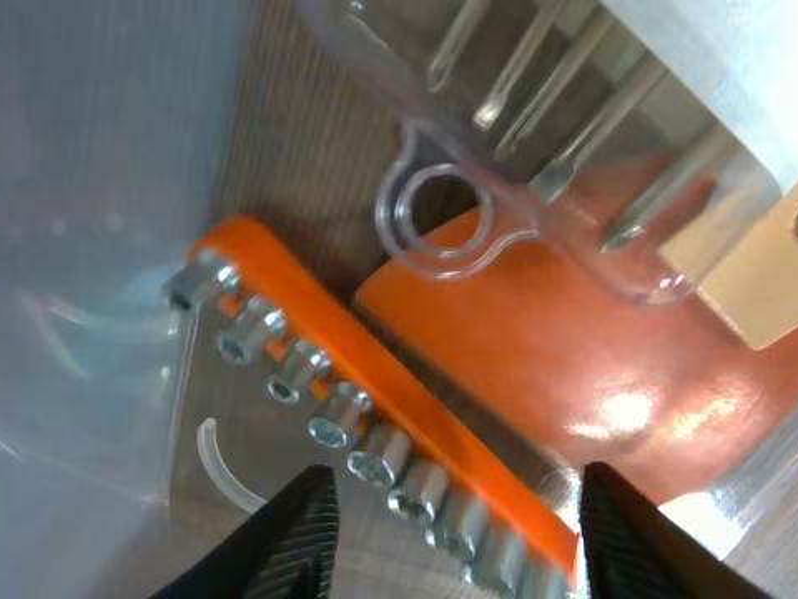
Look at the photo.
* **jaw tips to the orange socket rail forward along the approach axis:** 4 cm.
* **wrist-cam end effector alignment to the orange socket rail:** Left: 5 cm, then up: 3 cm.
